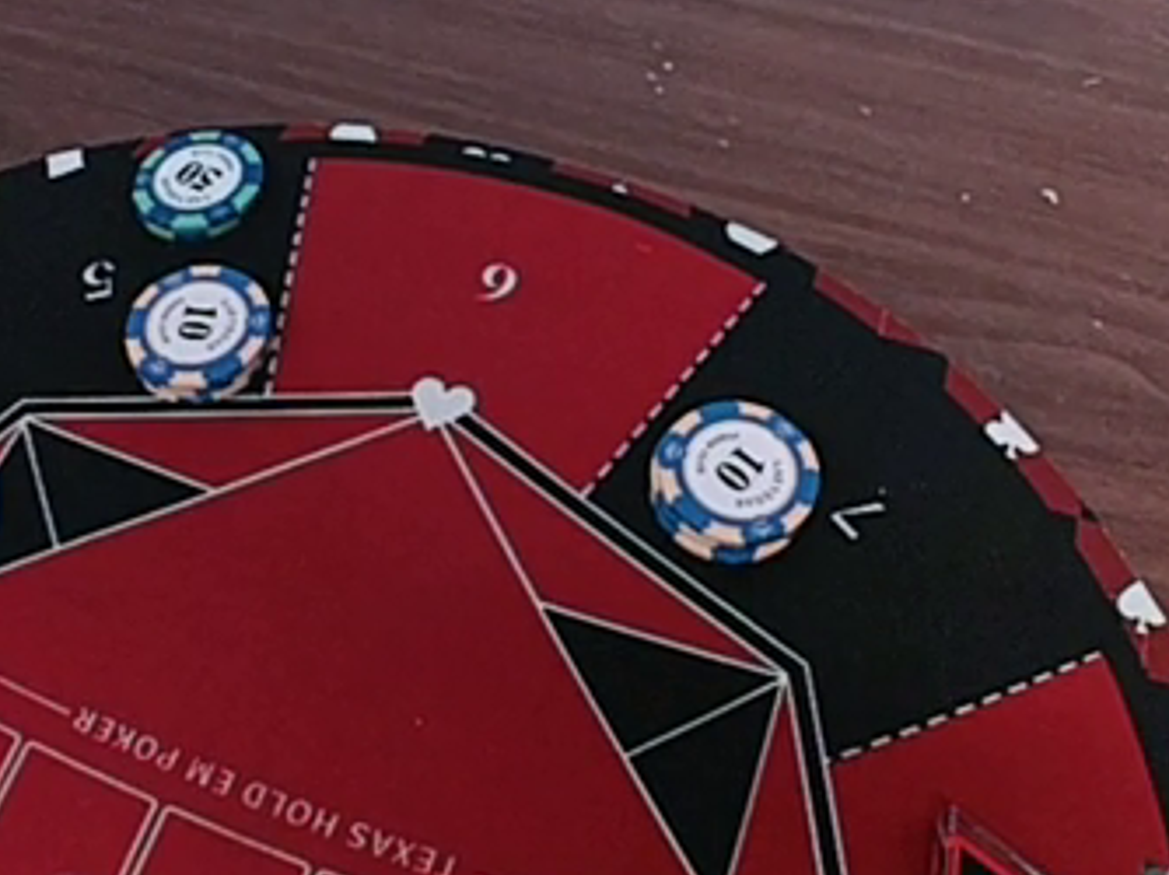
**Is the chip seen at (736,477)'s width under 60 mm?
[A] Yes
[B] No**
[A] Yes

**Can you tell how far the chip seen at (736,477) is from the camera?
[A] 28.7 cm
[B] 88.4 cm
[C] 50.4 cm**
[A] 28.7 cm

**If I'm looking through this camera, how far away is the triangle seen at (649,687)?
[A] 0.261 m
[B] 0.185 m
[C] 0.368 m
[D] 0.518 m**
[A] 0.261 m

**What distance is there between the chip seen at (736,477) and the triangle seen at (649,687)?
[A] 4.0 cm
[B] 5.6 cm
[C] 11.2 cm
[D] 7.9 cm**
[B] 5.6 cm

